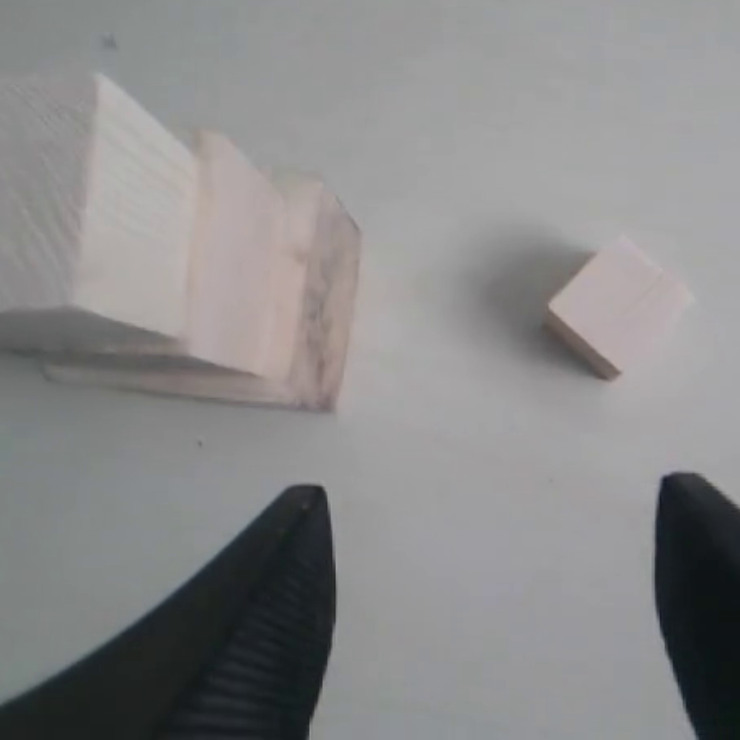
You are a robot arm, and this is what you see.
left or right to line up w/ the smallest cube?
Answer: right
What's the approach distance from the fingertips to the smallest cube? Report lengths in mm.
Answer: 179
